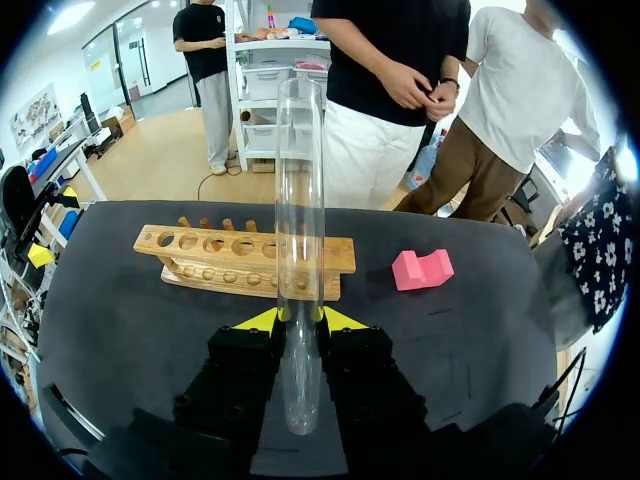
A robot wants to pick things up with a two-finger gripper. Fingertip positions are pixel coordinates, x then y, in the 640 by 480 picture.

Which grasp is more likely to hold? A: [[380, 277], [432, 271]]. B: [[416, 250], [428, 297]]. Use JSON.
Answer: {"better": "B", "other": "finger_hits_object"}

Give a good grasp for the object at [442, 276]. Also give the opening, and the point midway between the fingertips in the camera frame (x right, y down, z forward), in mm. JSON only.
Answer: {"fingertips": [[410, 248], [426, 300]], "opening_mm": 85, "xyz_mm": [158, 57, 268]}

